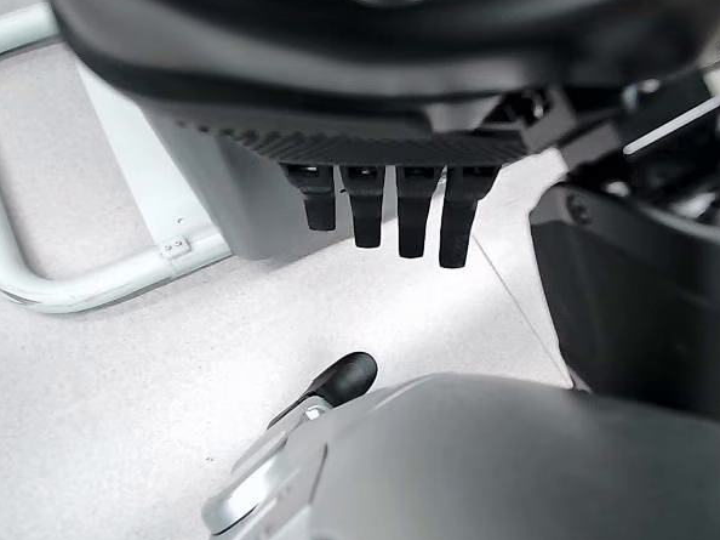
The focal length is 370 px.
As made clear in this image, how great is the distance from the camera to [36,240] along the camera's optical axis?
0.576 metres

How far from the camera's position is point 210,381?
1.779ft

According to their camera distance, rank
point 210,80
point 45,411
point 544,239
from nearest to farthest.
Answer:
point 210,80 → point 544,239 → point 45,411

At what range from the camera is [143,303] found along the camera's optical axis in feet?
1.830

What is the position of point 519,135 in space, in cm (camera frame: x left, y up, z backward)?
(-3.0, 2.6, -6.8)

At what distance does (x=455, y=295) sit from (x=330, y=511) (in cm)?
55.5

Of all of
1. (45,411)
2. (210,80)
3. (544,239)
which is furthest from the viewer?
(45,411)

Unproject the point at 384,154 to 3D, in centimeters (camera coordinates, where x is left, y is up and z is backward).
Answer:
(-0.5, 2.5, -7.8)

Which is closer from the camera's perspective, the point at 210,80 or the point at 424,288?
the point at 210,80

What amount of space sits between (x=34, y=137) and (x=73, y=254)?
0.662 feet

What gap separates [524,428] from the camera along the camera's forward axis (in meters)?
0.069

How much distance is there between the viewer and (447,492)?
6.5 centimetres

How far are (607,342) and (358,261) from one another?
53.6 cm

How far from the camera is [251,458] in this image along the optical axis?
25.1 cm

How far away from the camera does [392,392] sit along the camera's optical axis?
115mm

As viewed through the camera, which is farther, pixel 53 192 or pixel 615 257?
pixel 53 192

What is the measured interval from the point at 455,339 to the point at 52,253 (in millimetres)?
630

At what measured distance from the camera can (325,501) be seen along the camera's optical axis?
0.087 metres

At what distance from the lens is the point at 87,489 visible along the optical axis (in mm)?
501

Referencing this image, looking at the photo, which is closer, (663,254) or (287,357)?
(663,254)

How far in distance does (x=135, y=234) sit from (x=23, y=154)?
0.215m

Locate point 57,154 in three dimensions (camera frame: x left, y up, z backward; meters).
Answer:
(0.470, 0.179, -0.603)

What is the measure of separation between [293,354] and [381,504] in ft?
1.652
